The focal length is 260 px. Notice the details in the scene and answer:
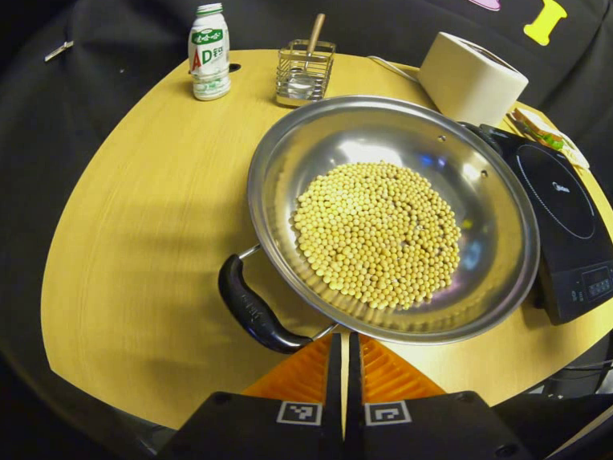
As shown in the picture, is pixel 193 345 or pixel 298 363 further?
pixel 193 345

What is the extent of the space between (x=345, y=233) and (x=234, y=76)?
0.42m

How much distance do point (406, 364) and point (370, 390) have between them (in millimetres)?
25

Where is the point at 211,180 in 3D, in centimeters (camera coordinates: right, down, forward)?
(-10.7, -6.1, 26.8)

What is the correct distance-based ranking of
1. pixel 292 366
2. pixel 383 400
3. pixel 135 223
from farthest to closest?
pixel 135 223
pixel 292 366
pixel 383 400

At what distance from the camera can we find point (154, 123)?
315mm

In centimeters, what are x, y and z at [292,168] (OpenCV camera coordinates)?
(-1.4, -6.5, 23.5)

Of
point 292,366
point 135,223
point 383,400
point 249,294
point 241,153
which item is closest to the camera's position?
point 383,400

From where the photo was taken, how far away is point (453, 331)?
0.14 m

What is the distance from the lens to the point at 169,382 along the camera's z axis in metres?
0.16

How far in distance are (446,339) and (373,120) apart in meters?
0.25

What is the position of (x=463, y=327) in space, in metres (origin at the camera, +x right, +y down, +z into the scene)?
(0.108, 0.082, 0.146)

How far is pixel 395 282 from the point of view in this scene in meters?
0.21

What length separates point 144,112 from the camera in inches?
12.94

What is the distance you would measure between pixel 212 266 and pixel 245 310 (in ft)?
0.30

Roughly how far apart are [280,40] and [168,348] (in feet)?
2.40

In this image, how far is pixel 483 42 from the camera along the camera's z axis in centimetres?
37.7

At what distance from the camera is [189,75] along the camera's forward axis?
405 mm

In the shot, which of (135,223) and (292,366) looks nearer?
(292,366)

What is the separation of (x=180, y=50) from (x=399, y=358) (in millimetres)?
810

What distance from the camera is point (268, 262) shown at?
0.23 metres

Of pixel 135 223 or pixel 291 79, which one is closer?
pixel 135 223

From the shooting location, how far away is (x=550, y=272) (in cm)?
18.2
